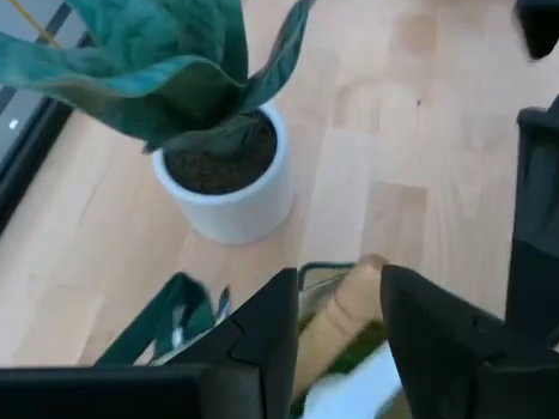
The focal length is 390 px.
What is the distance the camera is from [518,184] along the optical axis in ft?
0.44

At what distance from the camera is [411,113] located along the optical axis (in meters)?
0.37

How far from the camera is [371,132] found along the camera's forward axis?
361 mm

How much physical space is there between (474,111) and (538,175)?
0.852 feet

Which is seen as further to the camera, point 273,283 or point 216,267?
point 216,267

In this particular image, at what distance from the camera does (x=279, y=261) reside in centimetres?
31.1

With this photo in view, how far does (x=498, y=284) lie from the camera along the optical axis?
283 mm

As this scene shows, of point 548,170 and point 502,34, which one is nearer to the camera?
point 548,170

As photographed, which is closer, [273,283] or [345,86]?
[273,283]

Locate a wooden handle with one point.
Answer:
[347,302]

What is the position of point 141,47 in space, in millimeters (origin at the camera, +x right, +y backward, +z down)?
(-62, -178, -73)

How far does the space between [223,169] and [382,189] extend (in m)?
0.14

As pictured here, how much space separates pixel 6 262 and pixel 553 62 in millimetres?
547

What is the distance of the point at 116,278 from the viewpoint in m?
0.32

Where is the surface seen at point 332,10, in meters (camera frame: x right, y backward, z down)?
(0.062, -0.452, -0.234)

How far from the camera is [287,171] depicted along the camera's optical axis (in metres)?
0.28

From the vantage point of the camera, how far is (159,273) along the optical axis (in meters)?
0.32

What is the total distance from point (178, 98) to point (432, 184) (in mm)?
235
